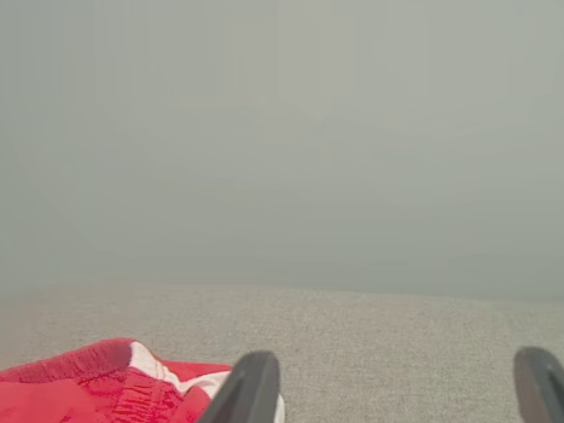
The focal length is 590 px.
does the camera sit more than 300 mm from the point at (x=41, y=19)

Yes.

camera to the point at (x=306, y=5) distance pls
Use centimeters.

67.5 cm.

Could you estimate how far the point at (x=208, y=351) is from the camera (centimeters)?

36.7 cm.

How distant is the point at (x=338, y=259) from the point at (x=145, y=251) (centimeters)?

25.1 cm.

